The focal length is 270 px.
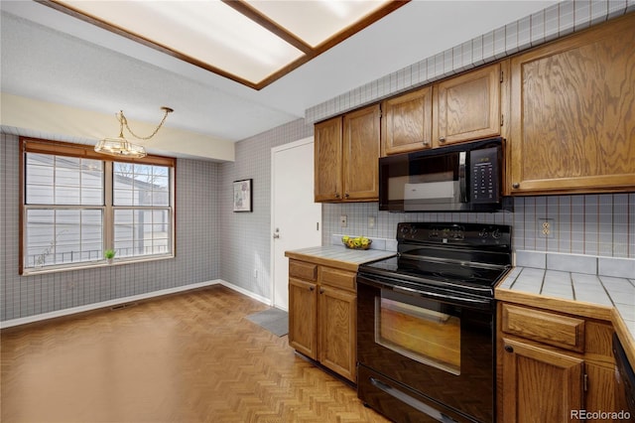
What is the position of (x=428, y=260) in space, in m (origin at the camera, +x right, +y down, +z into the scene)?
(0.83, 0.37, 2.00)

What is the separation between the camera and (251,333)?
2973 mm

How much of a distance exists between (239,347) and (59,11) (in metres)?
2.79

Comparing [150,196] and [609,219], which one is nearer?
[609,219]

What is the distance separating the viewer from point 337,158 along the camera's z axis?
245cm

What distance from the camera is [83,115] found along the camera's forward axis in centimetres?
319

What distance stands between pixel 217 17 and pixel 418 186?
1.65 meters

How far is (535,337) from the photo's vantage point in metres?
1.20

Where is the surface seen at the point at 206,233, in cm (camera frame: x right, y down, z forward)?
(-199, 40, 480)

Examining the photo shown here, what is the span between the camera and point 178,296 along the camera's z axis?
4211 millimetres

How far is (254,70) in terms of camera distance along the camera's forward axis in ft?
7.06

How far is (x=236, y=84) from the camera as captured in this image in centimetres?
227

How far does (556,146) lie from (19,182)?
5073mm

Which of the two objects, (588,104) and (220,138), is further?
(220,138)

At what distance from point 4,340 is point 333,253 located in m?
3.54

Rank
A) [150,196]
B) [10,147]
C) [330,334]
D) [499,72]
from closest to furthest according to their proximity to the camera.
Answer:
[499,72], [330,334], [10,147], [150,196]

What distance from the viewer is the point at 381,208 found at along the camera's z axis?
2.09m

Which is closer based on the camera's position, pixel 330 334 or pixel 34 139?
pixel 330 334

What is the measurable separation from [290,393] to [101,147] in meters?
2.88

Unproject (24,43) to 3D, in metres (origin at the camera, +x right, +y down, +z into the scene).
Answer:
(-2.09, -1.20, 1.90)

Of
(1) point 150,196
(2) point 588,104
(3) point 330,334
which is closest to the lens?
(2) point 588,104

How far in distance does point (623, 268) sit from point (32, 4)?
339 cm

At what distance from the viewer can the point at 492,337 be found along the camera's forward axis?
1301mm
